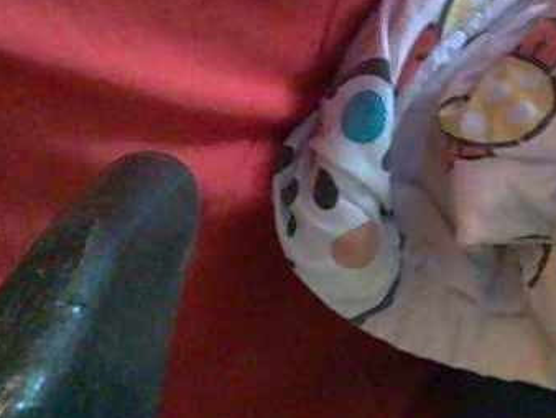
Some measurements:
[request] Tell me if pixel (112, 231) is nearer to the camera than 4 cm. Return a boolean.
[reply] false
[request] how far is it pixel (321, 244) to pixel (331, 107)
Give it in cm. Number only.
[reply] 7.2
[request] How far does pixel (331, 107) lie from the point of view of this shot in cm? Number only.
[reply] 34.9
[request] Which would the camera see as farther away: pixel (321, 244) or pixel (0, 316)?
[reply] pixel (321, 244)
[request] Find out if pixel (76, 214) is farther than 4 cm from the camera
Return a boolean.
[reply] true
